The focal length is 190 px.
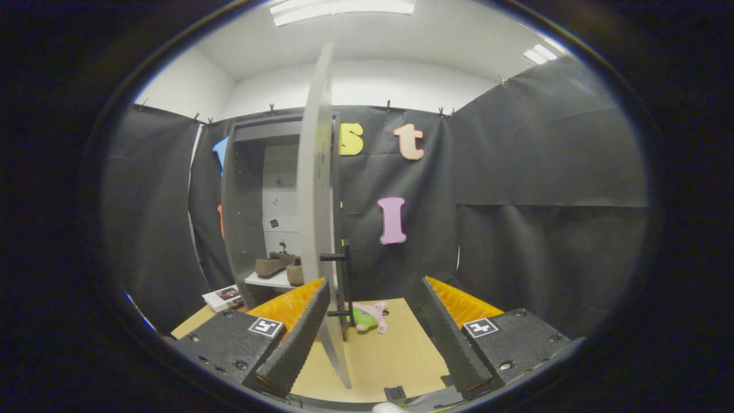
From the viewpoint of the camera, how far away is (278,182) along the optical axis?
0.790 metres

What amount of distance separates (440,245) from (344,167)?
84.9 centimetres

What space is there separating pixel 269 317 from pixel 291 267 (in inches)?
21.08

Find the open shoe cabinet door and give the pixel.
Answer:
(316, 189)

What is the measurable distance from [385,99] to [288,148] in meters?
0.832

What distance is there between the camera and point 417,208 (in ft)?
3.825

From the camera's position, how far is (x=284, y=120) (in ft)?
1.620

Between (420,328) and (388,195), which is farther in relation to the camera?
(388,195)

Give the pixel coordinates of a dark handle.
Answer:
(338, 257)

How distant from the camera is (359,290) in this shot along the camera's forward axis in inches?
45.30

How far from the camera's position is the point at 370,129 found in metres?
1.102

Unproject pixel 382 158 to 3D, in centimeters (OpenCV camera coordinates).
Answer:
(6.2, -39.3, 111.9)

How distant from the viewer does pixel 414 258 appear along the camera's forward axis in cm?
118.5

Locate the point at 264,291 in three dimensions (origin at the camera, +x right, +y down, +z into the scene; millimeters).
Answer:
(-498, 409, 689)

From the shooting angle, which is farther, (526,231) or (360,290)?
(360,290)

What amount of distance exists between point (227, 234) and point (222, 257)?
2.370 ft

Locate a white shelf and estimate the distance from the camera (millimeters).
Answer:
[269,281], 568 millimeters

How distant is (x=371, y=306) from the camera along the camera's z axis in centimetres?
77.9

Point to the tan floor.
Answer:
(378, 355)

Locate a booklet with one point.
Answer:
(223, 296)

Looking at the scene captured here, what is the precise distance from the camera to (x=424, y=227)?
1.176 m

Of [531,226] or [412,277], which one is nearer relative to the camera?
[531,226]
